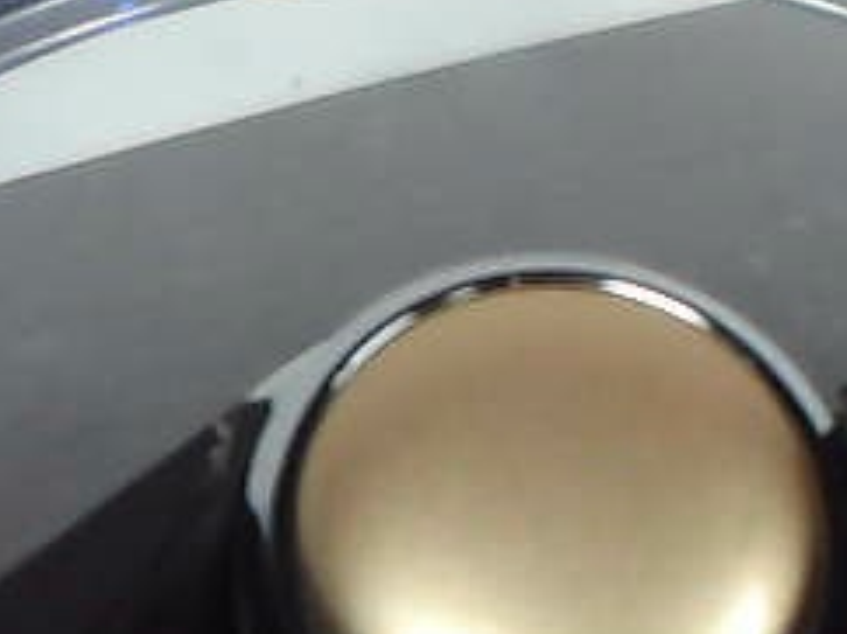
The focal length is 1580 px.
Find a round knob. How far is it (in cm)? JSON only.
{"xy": [561, 527], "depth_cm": 10.1}
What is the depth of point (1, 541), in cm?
65.2
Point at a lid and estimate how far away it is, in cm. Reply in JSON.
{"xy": [544, 194], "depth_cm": 77.2}
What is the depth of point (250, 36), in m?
0.85
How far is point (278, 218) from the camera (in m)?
0.80
